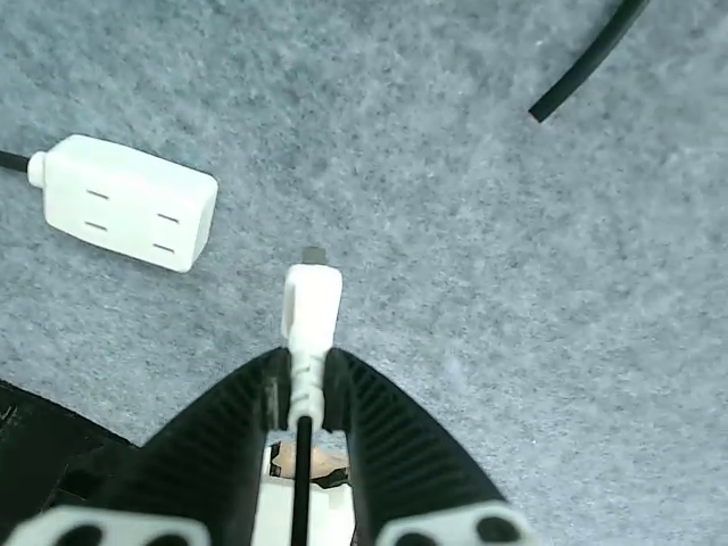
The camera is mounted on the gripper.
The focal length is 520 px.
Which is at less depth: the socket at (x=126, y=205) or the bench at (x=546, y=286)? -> Weighing the socket at (x=126, y=205) against the bench at (x=546, y=286) for camera distance, the nearer is the socket.
